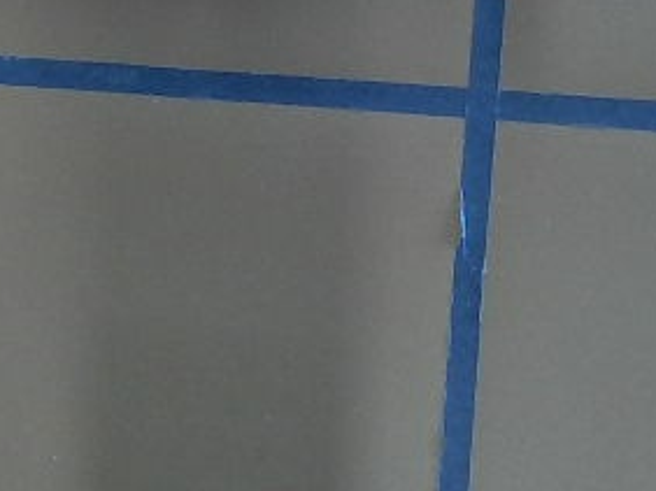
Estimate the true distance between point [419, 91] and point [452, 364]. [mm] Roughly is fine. 89 mm
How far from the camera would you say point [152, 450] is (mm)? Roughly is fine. 369 mm
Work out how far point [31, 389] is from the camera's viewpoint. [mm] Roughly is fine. 372 mm
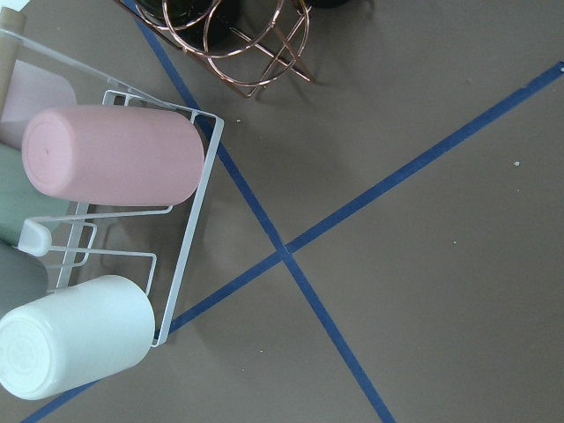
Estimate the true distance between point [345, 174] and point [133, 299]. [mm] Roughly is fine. 197 mm
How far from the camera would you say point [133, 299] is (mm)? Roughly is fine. 303 mm
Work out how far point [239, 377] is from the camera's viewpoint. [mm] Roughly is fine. 377 mm
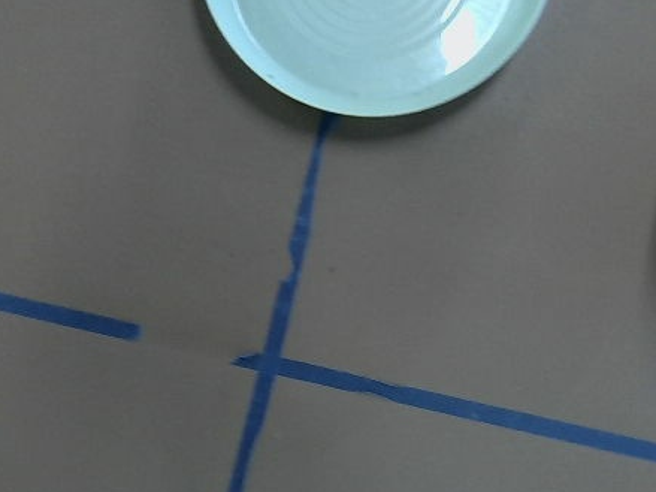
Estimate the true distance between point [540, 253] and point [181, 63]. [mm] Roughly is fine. 220 mm
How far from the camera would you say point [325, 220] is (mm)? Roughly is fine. 375 mm
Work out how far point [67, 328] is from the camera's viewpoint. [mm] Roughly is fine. 369 mm
